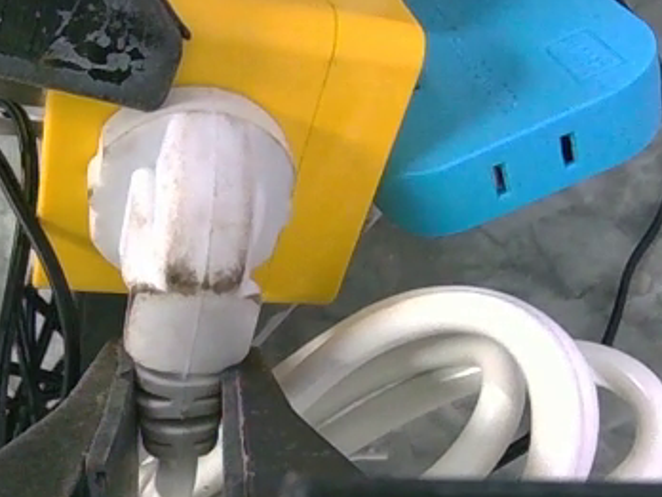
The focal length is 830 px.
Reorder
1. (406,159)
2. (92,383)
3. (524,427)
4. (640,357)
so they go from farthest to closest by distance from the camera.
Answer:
(640,357) > (406,159) > (524,427) > (92,383)

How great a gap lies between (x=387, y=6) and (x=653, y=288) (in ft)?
0.321

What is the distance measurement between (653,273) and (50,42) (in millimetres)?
147

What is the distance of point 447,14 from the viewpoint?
17.6cm

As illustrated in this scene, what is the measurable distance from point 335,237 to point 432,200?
0.063 feet

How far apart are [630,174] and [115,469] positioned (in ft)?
0.508

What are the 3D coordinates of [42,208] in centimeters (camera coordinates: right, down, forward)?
(-5.0, -0.7, 13.9)

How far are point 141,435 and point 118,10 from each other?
65mm

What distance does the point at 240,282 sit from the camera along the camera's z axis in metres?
0.127

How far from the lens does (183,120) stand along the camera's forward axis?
4.94 inches

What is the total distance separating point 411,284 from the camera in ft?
0.712

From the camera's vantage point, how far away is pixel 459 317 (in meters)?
0.135

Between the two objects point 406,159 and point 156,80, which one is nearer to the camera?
point 156,80

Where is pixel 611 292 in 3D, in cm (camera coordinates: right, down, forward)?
(6.4, 1.0, 20.1)

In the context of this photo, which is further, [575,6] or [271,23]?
[575,6]

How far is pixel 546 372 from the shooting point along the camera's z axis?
126mm

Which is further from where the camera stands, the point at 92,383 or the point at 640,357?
the point at 640,357

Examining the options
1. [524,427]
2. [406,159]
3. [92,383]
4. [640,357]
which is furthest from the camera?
[640,357]

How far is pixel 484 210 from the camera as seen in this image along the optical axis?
16.1 cm

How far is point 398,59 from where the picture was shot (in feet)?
0.454

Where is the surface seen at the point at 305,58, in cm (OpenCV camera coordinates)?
(-0.5, -3.1, 13.4)

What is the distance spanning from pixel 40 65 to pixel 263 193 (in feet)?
0.131

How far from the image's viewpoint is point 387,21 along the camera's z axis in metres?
0.138
